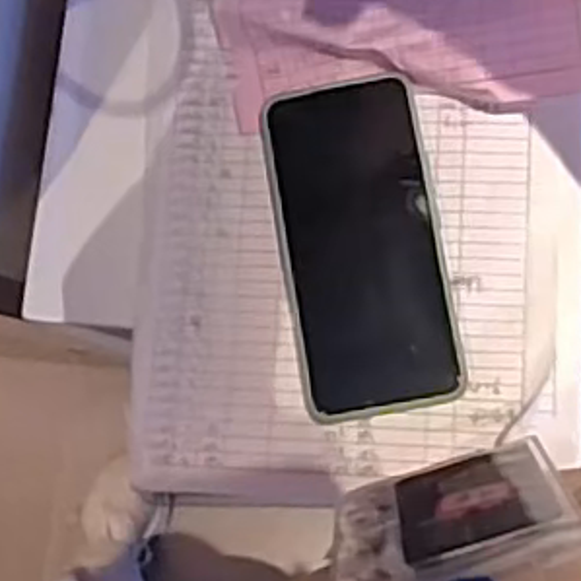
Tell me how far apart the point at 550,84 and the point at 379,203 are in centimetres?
9.8

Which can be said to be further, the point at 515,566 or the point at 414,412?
the point at 414,412

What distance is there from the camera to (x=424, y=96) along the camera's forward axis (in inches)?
21.00

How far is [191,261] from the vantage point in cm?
54.3

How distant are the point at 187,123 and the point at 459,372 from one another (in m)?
0.186

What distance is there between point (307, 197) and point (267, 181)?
26 millimetres

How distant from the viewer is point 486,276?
1.681 ft

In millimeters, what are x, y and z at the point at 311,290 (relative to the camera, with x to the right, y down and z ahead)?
(10, 0, 521)

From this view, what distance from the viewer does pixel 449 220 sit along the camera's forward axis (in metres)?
0.521

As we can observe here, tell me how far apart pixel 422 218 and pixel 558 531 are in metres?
0.213

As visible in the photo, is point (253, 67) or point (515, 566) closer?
point (515, 566)

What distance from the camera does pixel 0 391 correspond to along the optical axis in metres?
1.386

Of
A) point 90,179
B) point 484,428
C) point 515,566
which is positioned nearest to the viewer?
point 515,566

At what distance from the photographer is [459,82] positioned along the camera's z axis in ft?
1.671

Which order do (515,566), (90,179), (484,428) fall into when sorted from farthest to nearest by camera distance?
(90,179) → (484,428) → (515,566)

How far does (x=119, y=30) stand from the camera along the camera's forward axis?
0.570 meters

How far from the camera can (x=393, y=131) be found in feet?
1.705

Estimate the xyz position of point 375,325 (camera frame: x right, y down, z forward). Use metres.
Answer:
(0.040, 0.016, 0.511)

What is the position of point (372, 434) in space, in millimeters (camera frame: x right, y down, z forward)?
(39, 68, 517)

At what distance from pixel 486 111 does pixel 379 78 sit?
0.055 metres

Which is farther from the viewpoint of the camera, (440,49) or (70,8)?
(70,8)

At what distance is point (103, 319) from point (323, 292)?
4.47 inches

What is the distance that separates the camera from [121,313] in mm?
550
